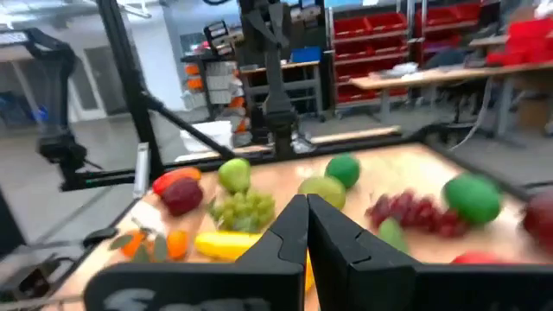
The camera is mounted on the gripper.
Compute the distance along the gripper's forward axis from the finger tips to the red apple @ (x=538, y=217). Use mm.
Estimated 187 mm.
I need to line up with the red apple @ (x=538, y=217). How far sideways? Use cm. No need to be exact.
From here, 30 cm right.
